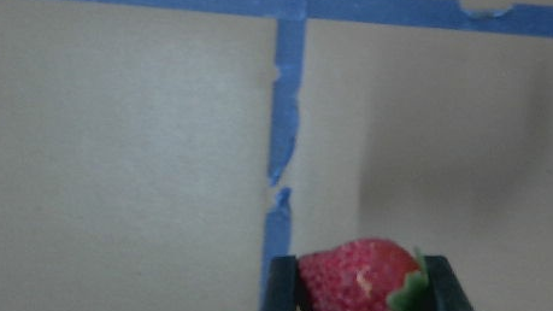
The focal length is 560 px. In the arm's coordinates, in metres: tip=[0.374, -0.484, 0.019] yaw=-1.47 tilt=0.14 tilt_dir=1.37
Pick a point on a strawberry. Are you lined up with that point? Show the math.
Strawberry: pixel (364, 287)
Going straight down, the gripper lands at: (358, 291)
Error right in the picture ≈ 0.003 m
Error up in the picture ≈ 0.015 m
Picture right, in the arm's axes = (cos(yaw), sin(yaw)) = (cos(-1.47), sin(-1.47)) = (0.101, -0.995)
Picture up, in the arm's axes = (-sin(yaw), cos(yaw)) = (0.995, 0.101)
Move = error right × picture right + error up × picture up = 0.003 × (0.101, -0.995) + 0.015 × (0.995, 0.101) = (0.015, -0.001) m
Goal = tip + move = (0.374, -0.484) + (0.015, -0.001) = (0.389, -0.485) m
Length of the move = √(0.015² + (-0.001)²) = 0.015 m
Lined up (within 0.02 m)? 0.015 < 0.02, so yes
